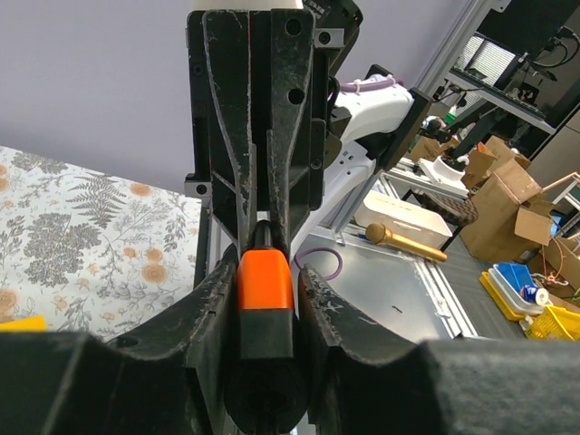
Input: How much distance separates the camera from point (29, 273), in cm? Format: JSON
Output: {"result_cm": 51.7}
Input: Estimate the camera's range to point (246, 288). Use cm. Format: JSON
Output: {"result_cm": 11.5}
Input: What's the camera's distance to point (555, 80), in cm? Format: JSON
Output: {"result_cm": 436.6}
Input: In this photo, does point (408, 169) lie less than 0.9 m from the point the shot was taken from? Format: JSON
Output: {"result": false}
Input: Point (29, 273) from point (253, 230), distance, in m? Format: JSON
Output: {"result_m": 0.513}
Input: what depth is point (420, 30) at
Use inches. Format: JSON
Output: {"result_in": 27.3}
